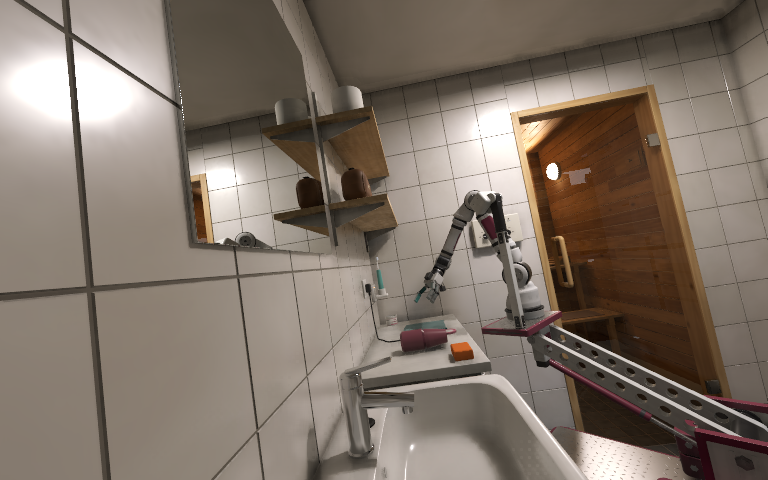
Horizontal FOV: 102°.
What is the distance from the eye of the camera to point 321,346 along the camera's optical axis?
2.387 feet

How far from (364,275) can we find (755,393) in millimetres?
2116

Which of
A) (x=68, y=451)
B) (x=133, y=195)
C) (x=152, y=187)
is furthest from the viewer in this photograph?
(x=152, y=187)

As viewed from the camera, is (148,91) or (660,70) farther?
(660,70)

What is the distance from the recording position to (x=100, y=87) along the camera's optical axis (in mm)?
271

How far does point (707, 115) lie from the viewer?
67.95 inches

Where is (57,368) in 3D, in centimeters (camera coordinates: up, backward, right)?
(-8.4, -20.5, -21.5)

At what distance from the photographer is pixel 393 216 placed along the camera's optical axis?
139.0 centimetres

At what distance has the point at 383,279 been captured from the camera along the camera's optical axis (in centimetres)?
182.2

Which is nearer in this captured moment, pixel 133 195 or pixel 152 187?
pixel 133 195

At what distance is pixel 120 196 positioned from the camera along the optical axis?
0.273 metres

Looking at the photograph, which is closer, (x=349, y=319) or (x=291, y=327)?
(x=291, y=327)

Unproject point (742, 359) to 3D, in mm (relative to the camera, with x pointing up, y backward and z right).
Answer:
(-625, -1628, 1876)

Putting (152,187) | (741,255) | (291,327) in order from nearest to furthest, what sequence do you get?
(152,187)
(291,327)
(741,255)

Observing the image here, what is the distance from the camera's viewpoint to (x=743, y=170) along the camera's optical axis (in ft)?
5.545

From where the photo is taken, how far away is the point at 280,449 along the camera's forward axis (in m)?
0.466

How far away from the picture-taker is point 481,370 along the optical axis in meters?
0.924

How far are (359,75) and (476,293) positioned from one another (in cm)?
138.5

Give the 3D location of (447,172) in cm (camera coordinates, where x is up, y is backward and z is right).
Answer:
(39.7, -183.2, 37.4)

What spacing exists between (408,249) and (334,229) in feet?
2.794

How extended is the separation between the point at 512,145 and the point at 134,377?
1938mm

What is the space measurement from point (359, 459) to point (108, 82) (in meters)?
0.663

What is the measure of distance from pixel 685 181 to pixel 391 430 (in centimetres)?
205.4
